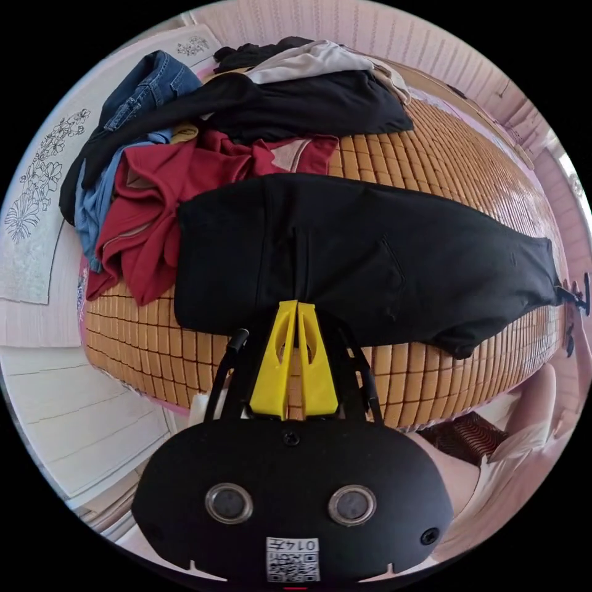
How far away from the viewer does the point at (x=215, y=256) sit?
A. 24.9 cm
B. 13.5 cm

B

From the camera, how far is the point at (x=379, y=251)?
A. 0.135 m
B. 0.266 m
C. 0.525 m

A

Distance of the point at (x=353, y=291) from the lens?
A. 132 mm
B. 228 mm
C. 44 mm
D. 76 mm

A

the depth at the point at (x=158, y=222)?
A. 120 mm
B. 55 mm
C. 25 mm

A

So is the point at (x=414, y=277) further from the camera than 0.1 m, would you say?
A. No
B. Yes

B

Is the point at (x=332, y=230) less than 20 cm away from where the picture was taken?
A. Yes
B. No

A

